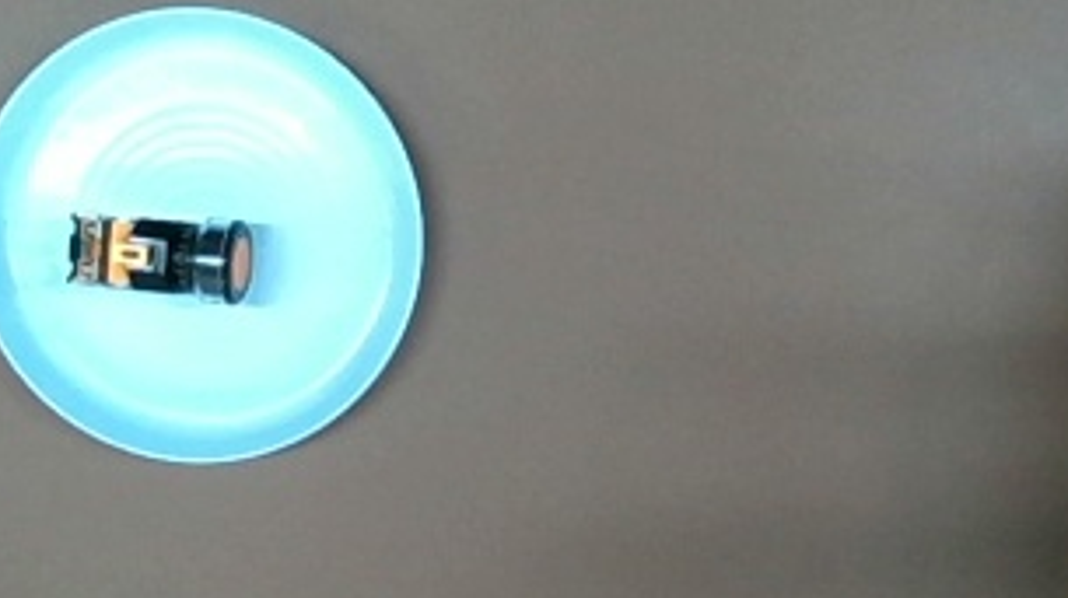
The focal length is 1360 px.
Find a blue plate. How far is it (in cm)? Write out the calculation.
Pixel: (173, 110)
Endpoints: (196, 8), (196, 459)
Size in pixels = 459 - 8 = 451 px
Actual size ≈ 18.6 cm
Depth = focal length * actual size / size in pixels = 1360 * 18.6 / 451 = 56.1 cm
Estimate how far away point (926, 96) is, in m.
0.57
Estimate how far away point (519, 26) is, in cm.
56.7
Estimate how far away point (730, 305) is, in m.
0.58
